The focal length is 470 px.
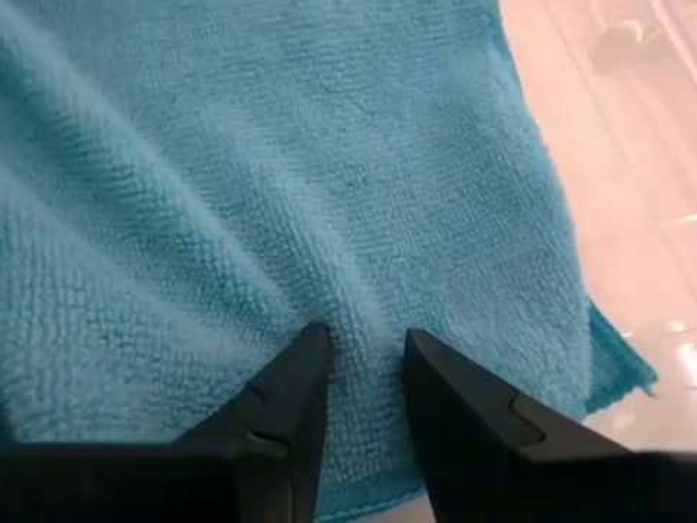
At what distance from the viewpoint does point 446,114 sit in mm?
137

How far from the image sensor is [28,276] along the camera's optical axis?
0.09m

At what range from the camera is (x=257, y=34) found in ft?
0.43

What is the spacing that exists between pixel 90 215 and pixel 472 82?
11.0cm

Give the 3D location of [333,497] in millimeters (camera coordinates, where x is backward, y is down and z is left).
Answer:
(-98, 49, 3)

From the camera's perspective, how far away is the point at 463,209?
127mm

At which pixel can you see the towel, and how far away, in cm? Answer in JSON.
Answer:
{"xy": [206, 189], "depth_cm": 11.2}

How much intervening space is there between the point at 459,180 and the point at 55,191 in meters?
0.10

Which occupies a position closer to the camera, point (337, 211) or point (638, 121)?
point (337, 211)

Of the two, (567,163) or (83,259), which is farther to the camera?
(567,163)

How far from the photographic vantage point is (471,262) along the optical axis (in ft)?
0.40

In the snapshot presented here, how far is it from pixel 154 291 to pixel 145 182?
0.03 meters

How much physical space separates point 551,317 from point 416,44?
8.8 cm

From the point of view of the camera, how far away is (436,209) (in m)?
0.13

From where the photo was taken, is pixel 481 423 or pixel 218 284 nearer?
pixel 481 423

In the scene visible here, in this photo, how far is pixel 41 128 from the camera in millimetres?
107

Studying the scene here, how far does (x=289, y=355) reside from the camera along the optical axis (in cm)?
8.7

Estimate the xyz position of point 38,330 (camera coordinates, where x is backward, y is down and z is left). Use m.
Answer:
(-0.091, 0.014, 0.062)
